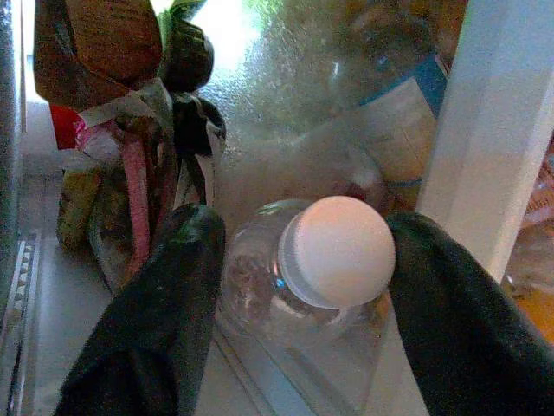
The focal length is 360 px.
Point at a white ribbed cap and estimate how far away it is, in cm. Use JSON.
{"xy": [338, 257], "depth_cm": 8.9}
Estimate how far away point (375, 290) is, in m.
0.089
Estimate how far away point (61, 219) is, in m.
0.392
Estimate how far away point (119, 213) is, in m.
0.349
